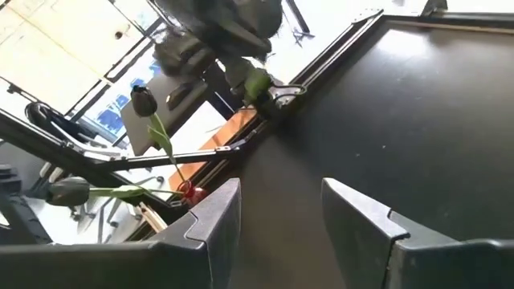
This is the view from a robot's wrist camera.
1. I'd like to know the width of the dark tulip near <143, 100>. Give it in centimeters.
3.2 centimeters
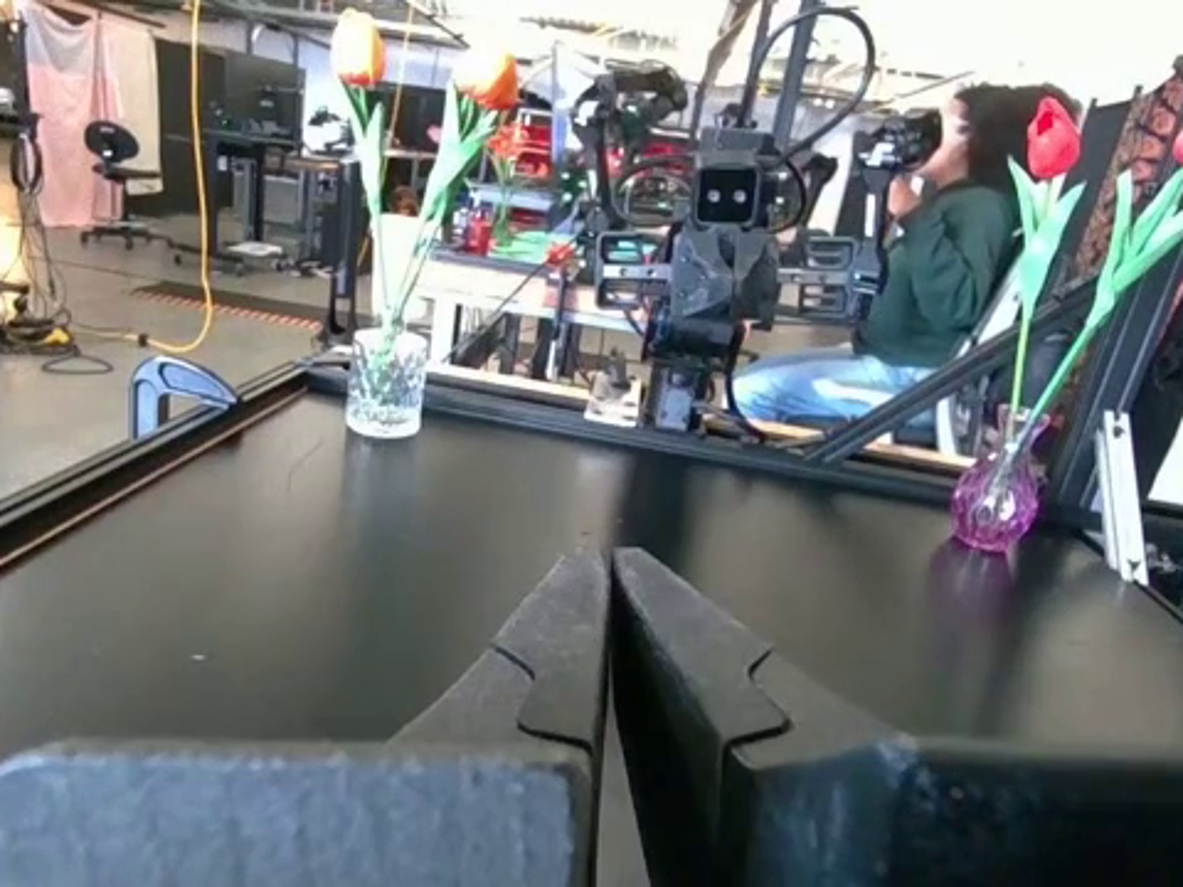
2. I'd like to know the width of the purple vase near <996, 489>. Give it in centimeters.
8.1 centimeters
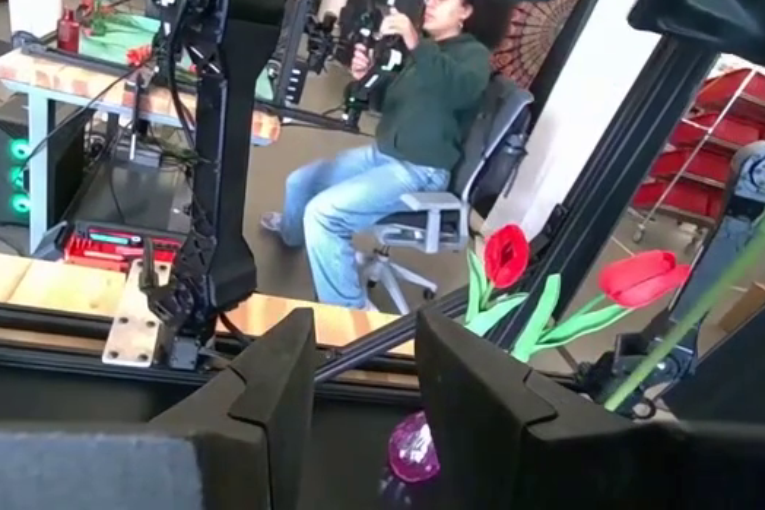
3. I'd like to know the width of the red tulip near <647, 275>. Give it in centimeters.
3.1 centimeters
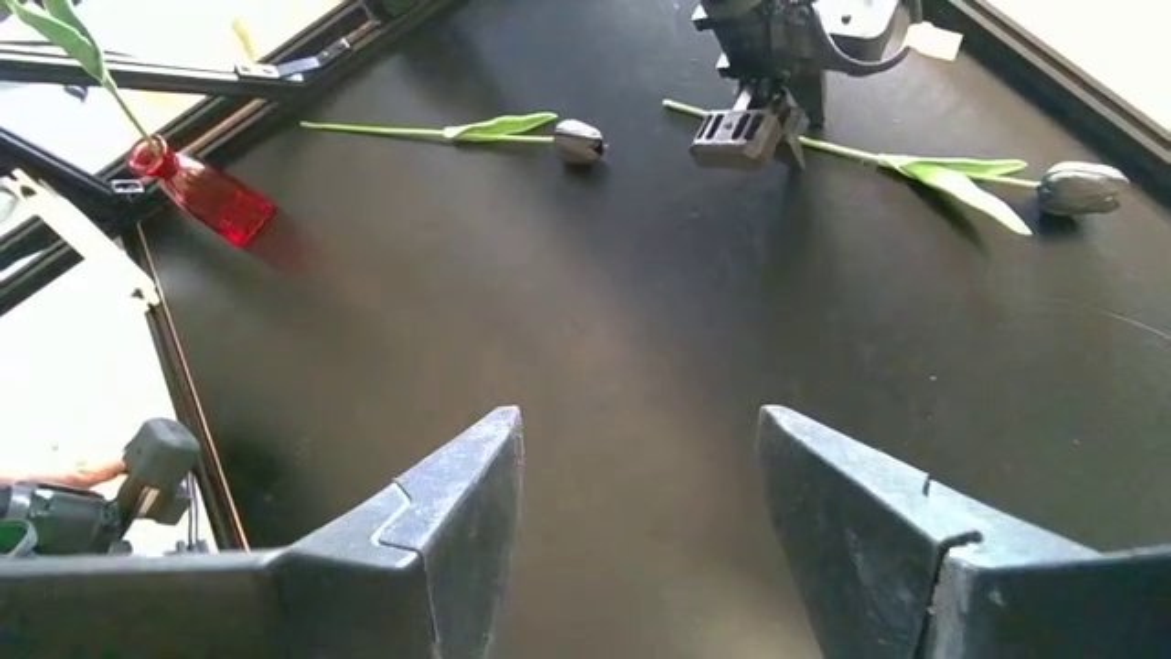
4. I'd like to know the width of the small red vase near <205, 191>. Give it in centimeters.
4.5 centimeters
